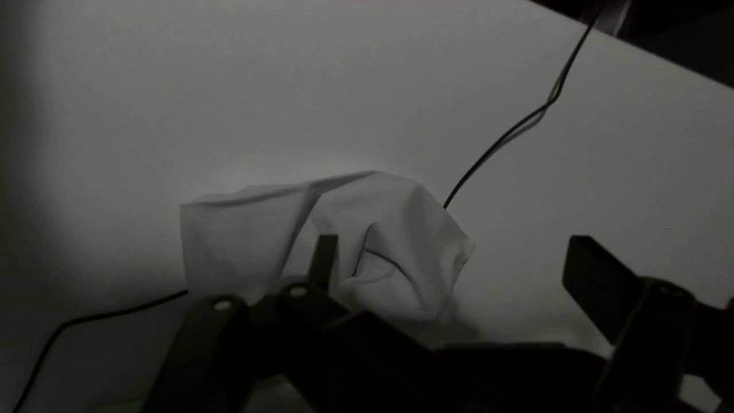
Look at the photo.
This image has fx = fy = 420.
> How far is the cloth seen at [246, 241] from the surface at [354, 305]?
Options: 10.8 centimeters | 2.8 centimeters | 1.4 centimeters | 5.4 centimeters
10.8 centimeters
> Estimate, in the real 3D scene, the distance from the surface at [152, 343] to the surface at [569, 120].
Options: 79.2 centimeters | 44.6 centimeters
44.6 centimeters
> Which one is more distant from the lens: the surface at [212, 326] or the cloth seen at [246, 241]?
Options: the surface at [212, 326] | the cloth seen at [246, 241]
the cloth seen at [246, 241]
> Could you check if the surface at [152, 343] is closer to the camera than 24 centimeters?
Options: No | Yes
No
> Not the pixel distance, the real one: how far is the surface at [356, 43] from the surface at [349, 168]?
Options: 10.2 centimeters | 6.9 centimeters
10.2 centimeters
